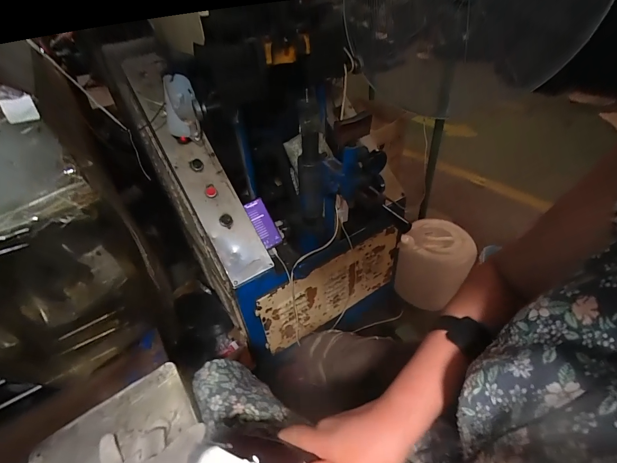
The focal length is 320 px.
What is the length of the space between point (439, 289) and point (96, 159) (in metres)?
1.593

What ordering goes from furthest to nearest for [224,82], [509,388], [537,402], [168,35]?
1. [168,35]
2. [224,82]
3. [509,388]
4. [537,402]

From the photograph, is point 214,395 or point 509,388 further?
point 214,395

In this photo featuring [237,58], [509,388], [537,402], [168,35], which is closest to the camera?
[537,402]

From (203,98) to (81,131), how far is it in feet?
3.068

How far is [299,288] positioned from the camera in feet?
3.224

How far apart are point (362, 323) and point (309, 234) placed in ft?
1.964

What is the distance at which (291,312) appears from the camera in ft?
3.338

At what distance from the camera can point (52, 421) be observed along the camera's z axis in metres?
0.566

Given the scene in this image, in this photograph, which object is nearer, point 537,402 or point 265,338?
point 537,402

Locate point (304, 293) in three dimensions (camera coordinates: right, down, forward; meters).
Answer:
(-0.013, 0.198, 1.010)

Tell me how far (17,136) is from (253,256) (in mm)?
579

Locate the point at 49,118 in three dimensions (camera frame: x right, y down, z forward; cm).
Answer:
(-98.9, -43.1, 118.7)

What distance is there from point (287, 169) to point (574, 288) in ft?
3.297

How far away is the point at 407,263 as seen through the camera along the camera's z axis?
53.88 inches

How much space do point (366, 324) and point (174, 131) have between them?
1084 millimetres

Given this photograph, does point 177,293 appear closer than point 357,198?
No

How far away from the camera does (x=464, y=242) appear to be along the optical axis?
1368 mm

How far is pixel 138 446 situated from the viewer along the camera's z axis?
1.438 feet

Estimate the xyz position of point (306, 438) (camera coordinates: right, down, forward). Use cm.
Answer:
(-0.2, 21.5, 33.1)

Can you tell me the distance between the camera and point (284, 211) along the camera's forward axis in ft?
4.497

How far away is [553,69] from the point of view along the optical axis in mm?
1037

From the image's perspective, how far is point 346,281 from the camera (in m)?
1.125
